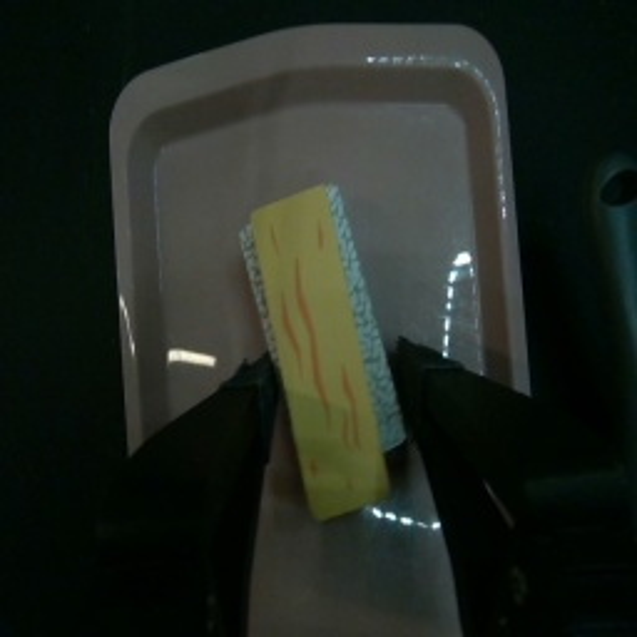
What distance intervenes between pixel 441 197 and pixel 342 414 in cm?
7.1

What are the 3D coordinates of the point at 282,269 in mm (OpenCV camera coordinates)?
(-12, -11, 124)

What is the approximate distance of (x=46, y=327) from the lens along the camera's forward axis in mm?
142

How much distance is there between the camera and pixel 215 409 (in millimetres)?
99

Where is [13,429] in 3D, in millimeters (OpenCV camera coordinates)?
(-111, 31, 140)

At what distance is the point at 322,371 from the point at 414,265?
0.048m

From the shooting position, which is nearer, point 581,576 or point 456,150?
point 581,576

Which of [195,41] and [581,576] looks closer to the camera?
[581,576]

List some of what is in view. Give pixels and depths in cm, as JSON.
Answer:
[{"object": "pink tray", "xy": [175, 150], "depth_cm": 14.2}]

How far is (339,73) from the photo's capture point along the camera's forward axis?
138mm

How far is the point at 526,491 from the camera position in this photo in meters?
0.072

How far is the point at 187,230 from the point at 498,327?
0.376 ft

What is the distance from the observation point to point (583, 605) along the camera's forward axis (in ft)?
0.209

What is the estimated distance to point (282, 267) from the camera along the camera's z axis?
0.124 meters

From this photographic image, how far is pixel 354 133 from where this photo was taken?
0.144 meters

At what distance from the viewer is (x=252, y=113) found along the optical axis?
142 mm

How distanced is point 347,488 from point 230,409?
0.044 m
